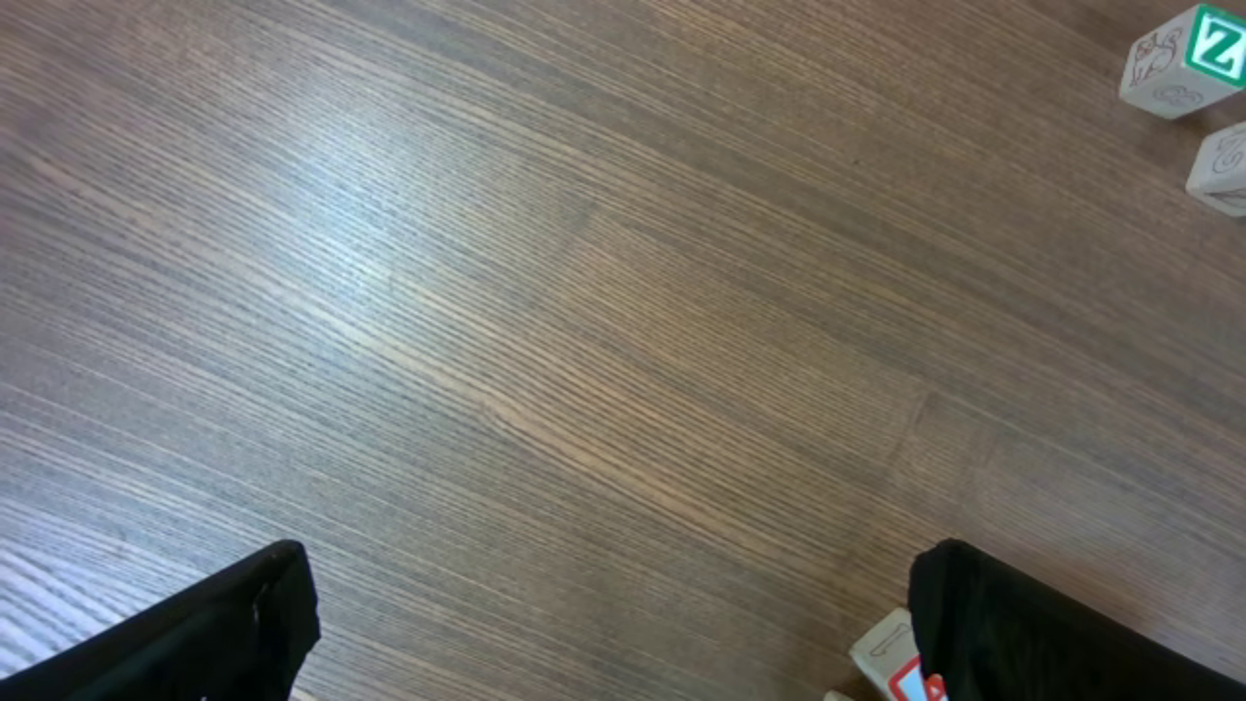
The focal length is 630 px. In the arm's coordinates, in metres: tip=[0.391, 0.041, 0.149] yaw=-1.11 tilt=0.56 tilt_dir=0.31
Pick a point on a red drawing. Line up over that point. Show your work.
Red drawing: pixel (1157, 51)
Spot straight below the gripper: (581, 474)
Error right in the image: about 0.250 m
Error up in the image: about 0.186 m
Image right, in the arm's axes = (cos(yaw), sin(yaw)) = (cos(-1.11), sin(-1.11)) = (0.445, -0.896)
Image up, in the arm's axes = (-sin(yaw), cos(yaw)) = (0.896, 0.445)
Move = error right * image right + error up * image up = 0.250 * (0.445, -0.896) + 0.186 * (0.896, 0.445) = (0.278, -0.141) m
New position = tip + move = (0.391, 0.041) + (0.278, -0.141) = (0.669, -0.100) m
Distance to move = sqrt(0.278^2 + (-0.141)^2) = 0.312 m
Lined up to begin with (within 0.02 m)? 0.312 >= 0.02, so no
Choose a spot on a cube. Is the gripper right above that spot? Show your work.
Cube: pixel (1209, 178)
Spot straight below the gripper: (581, 474)
Error right in the image: about 0.278 m
Error up in the image: about 0.133 m
Image right, in the arm's axes = (cos(yaw), sin(yaw)) = (cos(-1.11), sin(-1.11)) = (0.445, -0.896)
Image up, in the arm's axes = (-sin(yaw), cos(yaw)) = (0.896, 0.445)
Move = error right * image right + error up * image up = 0.278 * (0.445, -0.896) + 0.133 * (0.896, 0.445) = (0.243, -0.190) m
New position = tip + move = (0.391, 0.041) + (0.243, -0.190) = (0.634, -0.149) m
Distance to move = sqrt(0.243^2 + (-0.190)^2) = 0.308 m
Lined up (within 0.02 m)? 0.308 >= 0.02, so no
